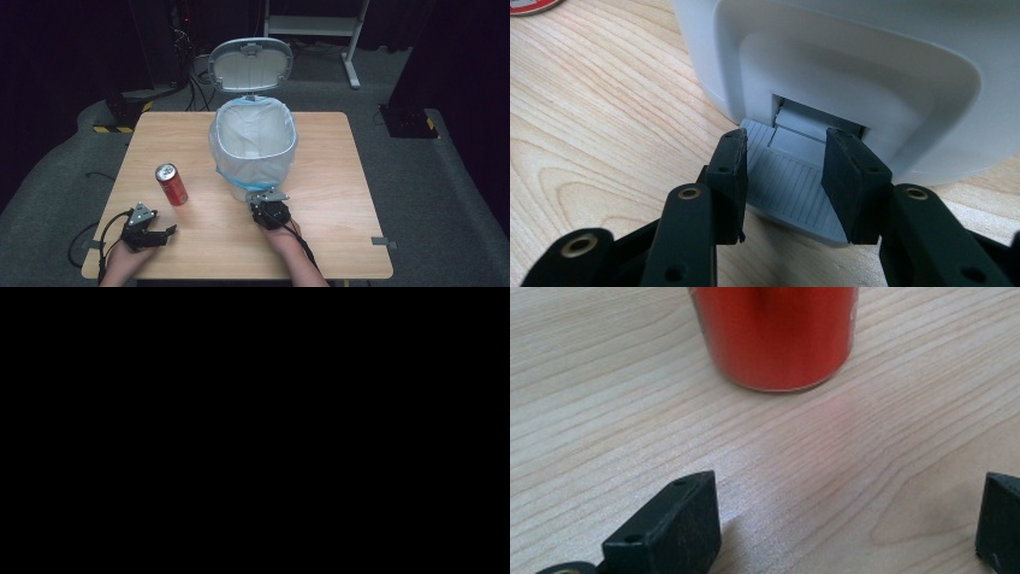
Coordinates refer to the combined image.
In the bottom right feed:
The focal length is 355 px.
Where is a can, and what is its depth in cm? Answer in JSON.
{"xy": [776, 330], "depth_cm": 10.8}
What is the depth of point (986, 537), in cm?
8.9
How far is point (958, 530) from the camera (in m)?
0.11
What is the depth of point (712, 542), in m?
0.09
